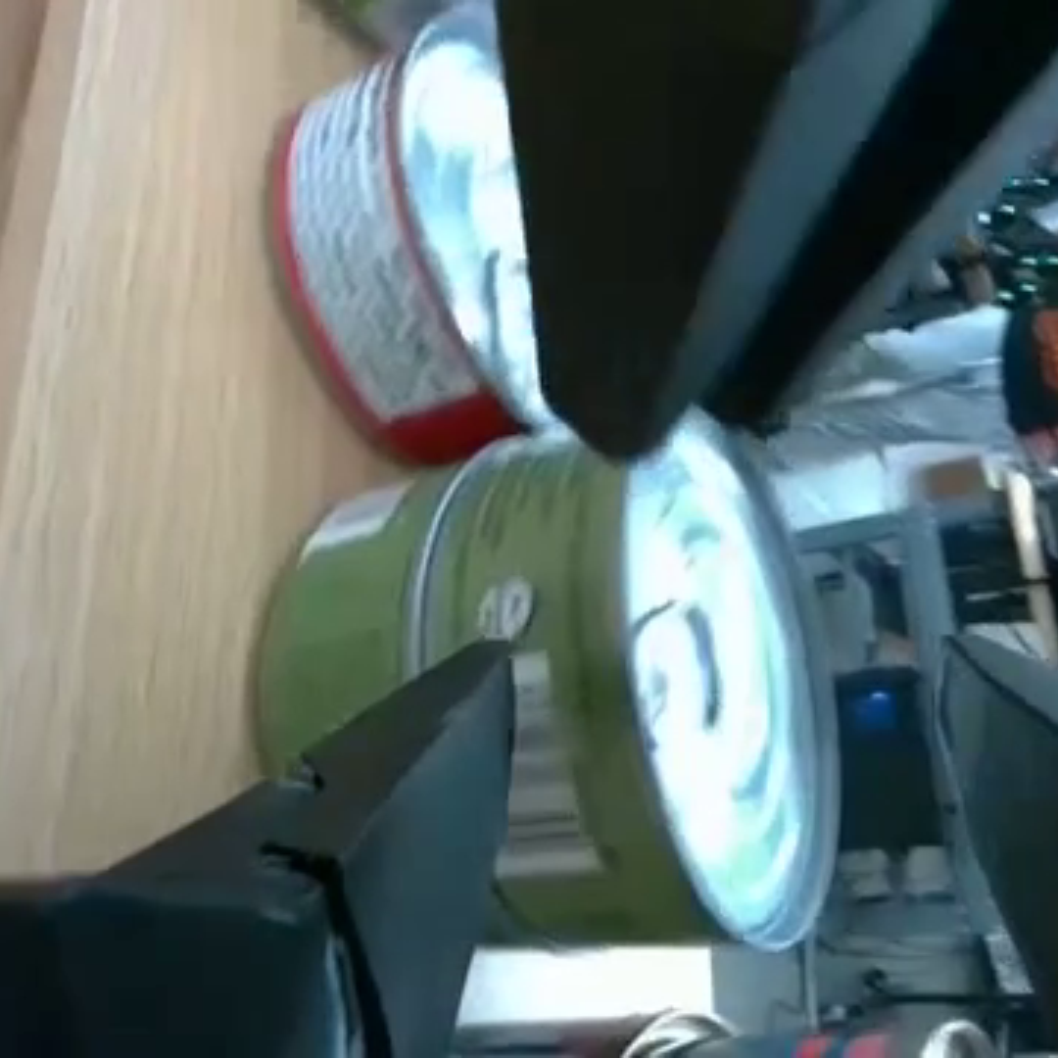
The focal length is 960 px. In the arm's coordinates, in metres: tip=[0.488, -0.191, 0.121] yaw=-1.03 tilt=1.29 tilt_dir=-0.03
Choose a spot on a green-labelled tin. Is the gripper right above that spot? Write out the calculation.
Green-labelled tin: pixel (542, 692)
Spot straight below the gripper: (613, 707)
Gap right in the picture ≈ -0.002 m
Gap up in the picture ≈ 0.003 m
Picture right, in the arm's axes = (cos(yaw), sin(yaw)) = (cos(-1.03), sin(-1.03)) = (0.515, -0.857)
Picture up, in the arm's axes = (-sin(yaw), cos(yaw)) = (0.857, 0.515)
Move = gap right × picture right + gap up × picture up = -0.002 × (0.515, -0.857) + 0.003 × (0.857, 0.515) = (0.002, 0.003) m
New position = tip + move = (0.488, -0.191) + (0.002, 0.003) = (0.490, -0.188) m
Distance to move = √(0.002² + 0.003²) = 0.004 m
Lined up (within 0.02 m)? 0.004 < 0.02, so yes
